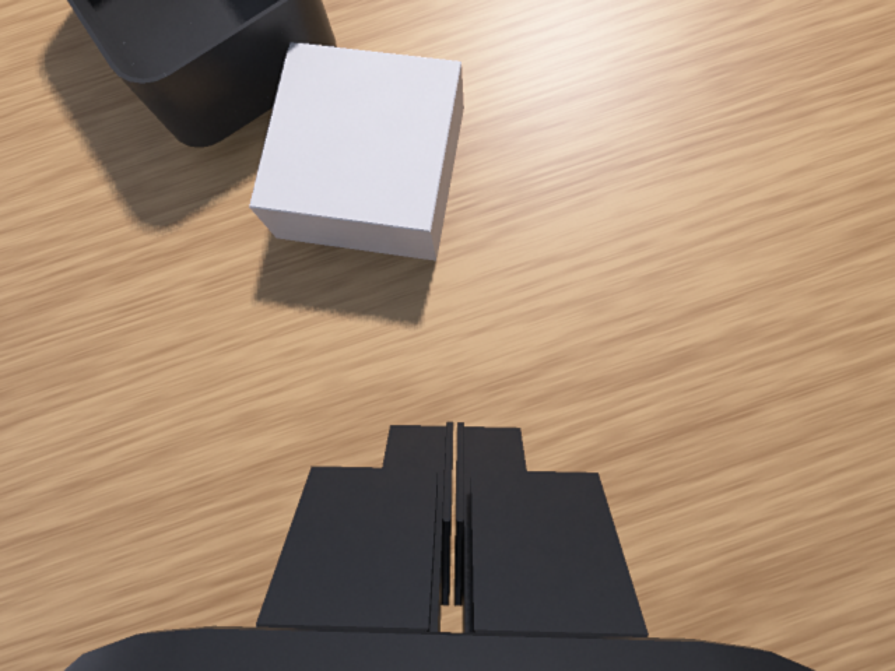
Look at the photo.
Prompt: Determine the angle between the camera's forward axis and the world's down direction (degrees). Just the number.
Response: 13

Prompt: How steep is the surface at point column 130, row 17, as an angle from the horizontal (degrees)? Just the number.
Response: 0

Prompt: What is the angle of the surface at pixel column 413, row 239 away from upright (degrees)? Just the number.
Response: 0

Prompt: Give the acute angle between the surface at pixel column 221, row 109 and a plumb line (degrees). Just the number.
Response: 0

